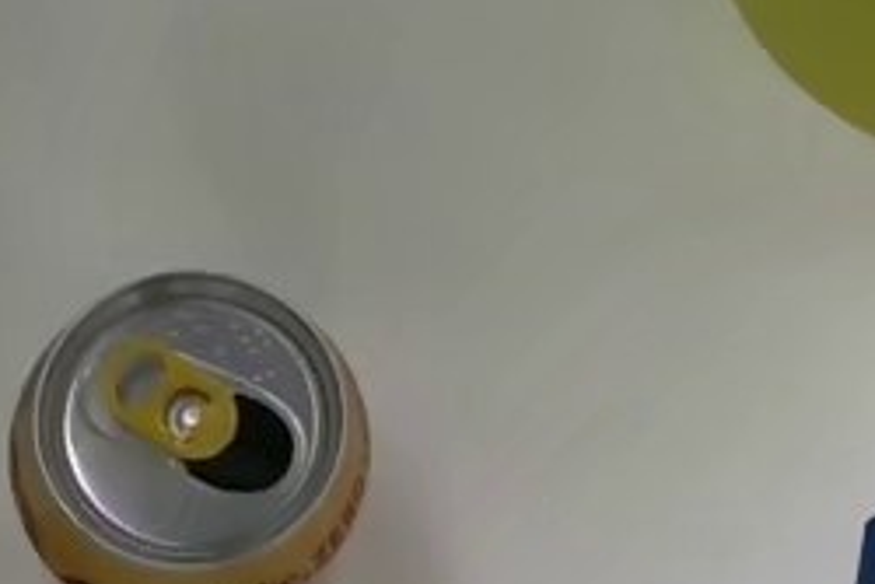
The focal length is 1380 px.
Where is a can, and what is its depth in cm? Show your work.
Pixel: (201, 477)
Endpoints: (47, 564), (358, 397)
Size in the image = √((358 - 47)² + (564 - 397)²) = 353 px
True size ≈ 6.2 cm
Distance from the camera = focal length × true size / size in the image = 1380 × 6.2 / 353 = 24.2 cm
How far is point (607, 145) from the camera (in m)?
0.433
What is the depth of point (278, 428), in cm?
24.4
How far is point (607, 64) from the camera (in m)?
0.450
